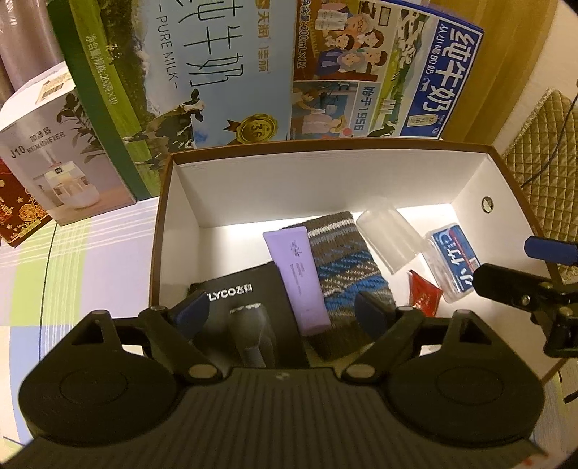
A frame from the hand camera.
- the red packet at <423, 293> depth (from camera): 24.3 centimeters
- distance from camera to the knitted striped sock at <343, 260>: 26.3 centimeters
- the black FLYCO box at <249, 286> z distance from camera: 22.1 centimeters
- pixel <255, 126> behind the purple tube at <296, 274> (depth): 4.3 centimeters
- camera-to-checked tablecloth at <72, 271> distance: 26.1 centimeters
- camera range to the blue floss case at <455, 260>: 25.1 centimeters
